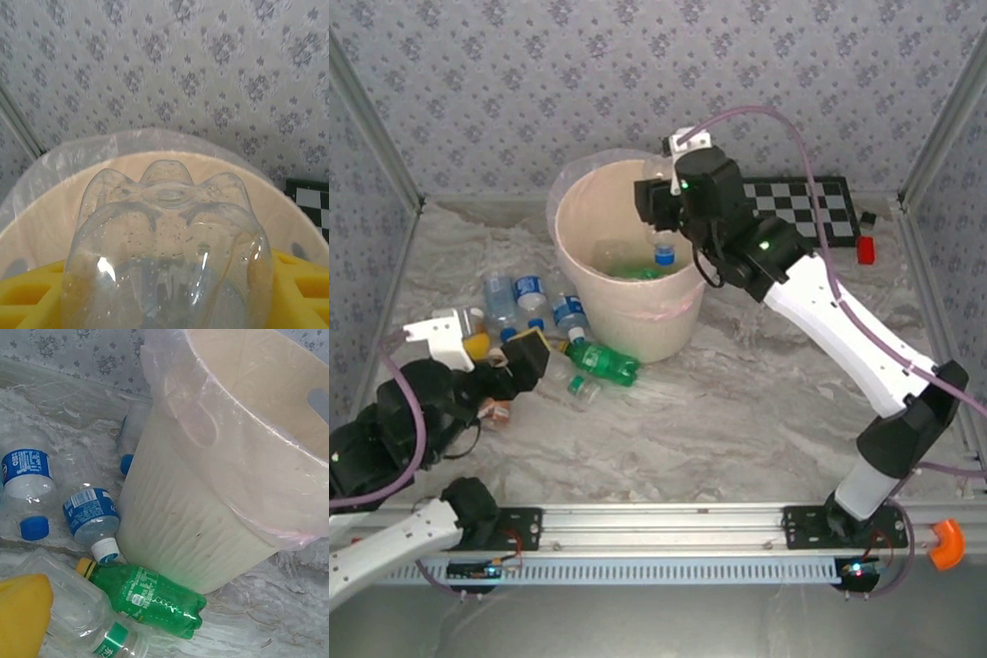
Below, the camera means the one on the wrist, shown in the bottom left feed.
Input: What's the forward offset of the liner located at (173, 333) from the fingertips along the tool axis?
Output: 21.2cm
Input: To have my jaws aim straight at the liner located at (173, 333), which way in my camera view: up or down?
Output: Up
Input: Need to know: does aligning with the liner located at (173, 333) require a leftward move of the jaws? Yes or no?
Output: Yes
